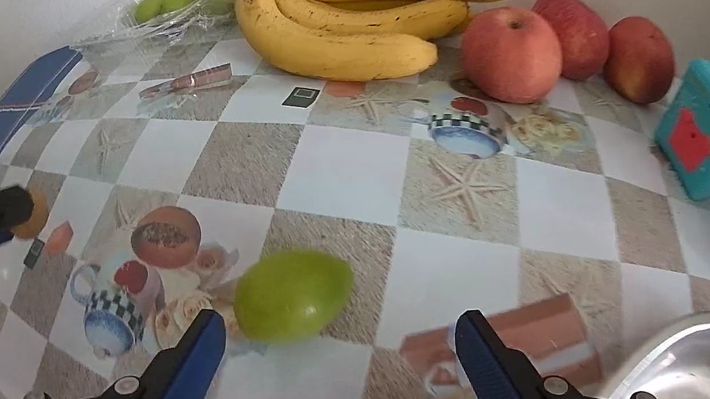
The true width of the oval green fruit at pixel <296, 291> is 4.8 centimeters.
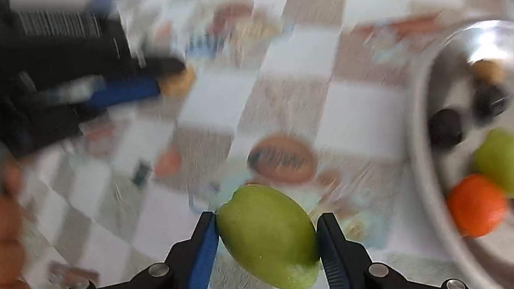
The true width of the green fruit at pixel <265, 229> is 3.5 centimeters.
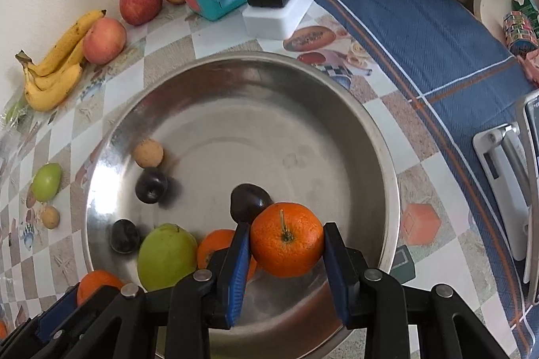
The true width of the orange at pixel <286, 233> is 3.4 centimeters.
